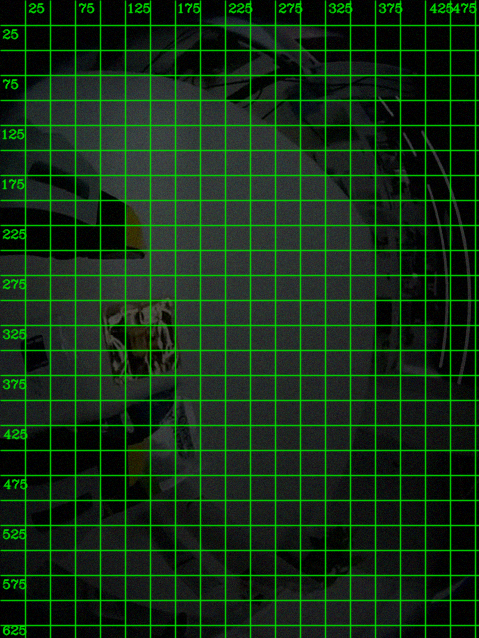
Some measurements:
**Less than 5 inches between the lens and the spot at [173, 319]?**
no

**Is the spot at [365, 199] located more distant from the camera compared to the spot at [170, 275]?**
yes

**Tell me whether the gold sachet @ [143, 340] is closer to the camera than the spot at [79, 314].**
no

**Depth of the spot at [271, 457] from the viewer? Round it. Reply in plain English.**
Seen from the camera, the spot at [271, 457] lies at a depth of 13 inches.

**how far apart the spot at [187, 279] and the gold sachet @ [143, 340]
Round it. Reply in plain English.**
The straight-line distance between the spot at [187, 279] and the gold sachet @ [143, 340] is 3 inches.

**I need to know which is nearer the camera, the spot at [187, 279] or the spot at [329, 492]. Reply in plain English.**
The nearer to the camera, of the spot at [187, 279] and the spot at [329, 492], is the spot at [187, 279].

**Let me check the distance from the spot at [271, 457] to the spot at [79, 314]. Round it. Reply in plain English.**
Going straight from the spot at [271, 457] to the spot at [79, 314] covers 14 inches.

